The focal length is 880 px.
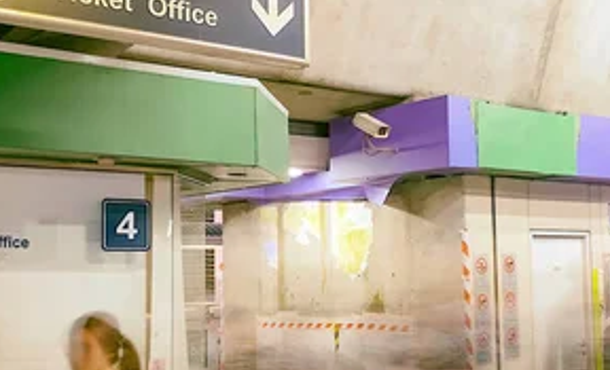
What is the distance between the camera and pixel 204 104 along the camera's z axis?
5.23 metres

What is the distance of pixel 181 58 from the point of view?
6.25 meters

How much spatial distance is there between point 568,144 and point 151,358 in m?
4.52

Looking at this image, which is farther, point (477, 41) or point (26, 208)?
point (477, 41)

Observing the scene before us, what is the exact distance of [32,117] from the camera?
468 centimetres

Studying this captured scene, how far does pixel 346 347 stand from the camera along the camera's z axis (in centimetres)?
860

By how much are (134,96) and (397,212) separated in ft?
13.1

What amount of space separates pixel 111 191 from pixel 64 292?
0.64 meters

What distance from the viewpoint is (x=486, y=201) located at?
26.4ft

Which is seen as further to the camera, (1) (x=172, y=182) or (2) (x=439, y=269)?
(2) (x=439, y=269)

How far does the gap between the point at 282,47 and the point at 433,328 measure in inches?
177

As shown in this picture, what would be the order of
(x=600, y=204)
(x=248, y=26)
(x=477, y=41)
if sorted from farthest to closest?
(x=600, y=204) → (x=477, y=41) → (x=248, y=26)

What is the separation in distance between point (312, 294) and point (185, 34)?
20.9 ft

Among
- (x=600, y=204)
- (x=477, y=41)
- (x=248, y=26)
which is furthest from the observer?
(x=600, y=204)

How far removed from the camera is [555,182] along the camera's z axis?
340 inches

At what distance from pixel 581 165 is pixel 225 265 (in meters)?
4.77

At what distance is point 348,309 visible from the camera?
919cm

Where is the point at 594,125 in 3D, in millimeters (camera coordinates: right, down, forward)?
(2800, -584, 8375)

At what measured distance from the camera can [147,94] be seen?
5.03 metres

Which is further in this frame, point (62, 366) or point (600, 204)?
point (600, 204)

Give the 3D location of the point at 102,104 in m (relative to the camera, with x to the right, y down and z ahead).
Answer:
(-1.05, -0.42, 4.88)

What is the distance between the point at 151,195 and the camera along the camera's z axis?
5529mm

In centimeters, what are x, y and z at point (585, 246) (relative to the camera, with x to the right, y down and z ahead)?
(292, 63, 895)
